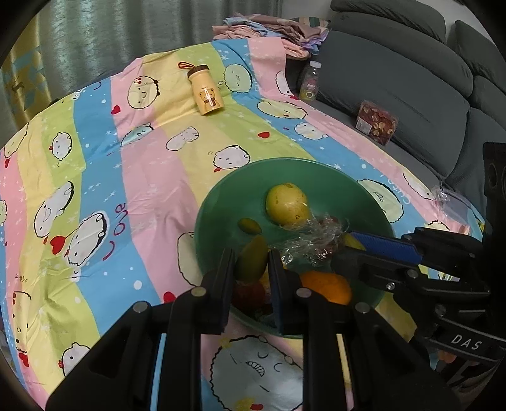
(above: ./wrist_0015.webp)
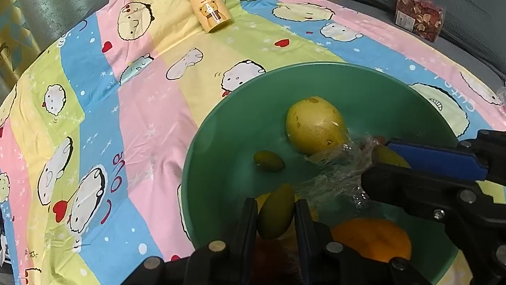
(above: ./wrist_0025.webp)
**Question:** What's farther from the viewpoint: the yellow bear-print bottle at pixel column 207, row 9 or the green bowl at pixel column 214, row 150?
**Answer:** The yellow bear-print bottle

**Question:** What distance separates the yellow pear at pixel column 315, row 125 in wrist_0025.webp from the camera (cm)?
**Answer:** Approx. 18.0 centimetres

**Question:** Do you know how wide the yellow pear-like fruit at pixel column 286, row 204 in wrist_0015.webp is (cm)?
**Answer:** Approx. 5.4 centimetres

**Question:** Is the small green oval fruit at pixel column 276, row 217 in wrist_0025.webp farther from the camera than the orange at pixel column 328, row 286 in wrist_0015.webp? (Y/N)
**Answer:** N

